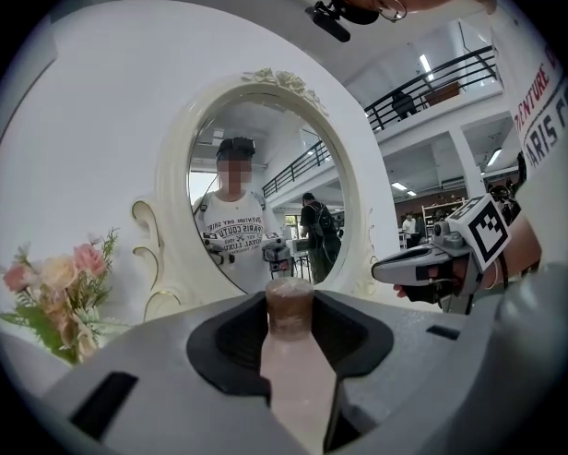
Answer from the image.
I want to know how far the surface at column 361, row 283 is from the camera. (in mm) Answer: 402 millimeters
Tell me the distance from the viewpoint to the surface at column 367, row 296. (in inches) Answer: 16.0 inches
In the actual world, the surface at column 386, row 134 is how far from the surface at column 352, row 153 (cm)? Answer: 278.9 centimeters
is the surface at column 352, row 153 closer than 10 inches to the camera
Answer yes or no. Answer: No
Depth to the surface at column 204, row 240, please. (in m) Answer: 0.199 meters
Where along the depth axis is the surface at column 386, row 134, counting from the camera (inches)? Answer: 79.9 inches
